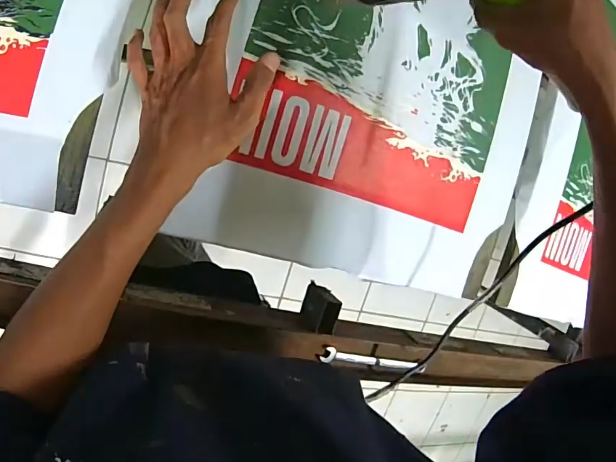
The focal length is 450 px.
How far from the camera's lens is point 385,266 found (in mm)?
507

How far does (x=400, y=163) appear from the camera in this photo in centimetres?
48.0

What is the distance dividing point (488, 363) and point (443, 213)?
227mm

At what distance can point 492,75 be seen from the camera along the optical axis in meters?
0.502

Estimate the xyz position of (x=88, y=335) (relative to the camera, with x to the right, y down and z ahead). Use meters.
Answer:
(-0.150, 0.070, 0.276)

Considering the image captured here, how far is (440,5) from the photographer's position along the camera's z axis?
456 mm

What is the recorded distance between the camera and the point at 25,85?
322mm

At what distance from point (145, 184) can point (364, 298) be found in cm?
123.9

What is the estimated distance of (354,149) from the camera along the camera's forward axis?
1.501 feet

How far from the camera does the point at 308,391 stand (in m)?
0.288

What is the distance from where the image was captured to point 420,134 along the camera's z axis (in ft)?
1.575

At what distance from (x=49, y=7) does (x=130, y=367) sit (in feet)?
1.038

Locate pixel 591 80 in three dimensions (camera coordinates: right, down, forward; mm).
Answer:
(177, -95, 224)

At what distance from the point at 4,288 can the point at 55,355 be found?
0.449ft

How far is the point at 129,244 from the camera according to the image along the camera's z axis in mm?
302

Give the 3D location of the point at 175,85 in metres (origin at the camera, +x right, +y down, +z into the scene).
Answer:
(-0.096, -0.111, 0.314)
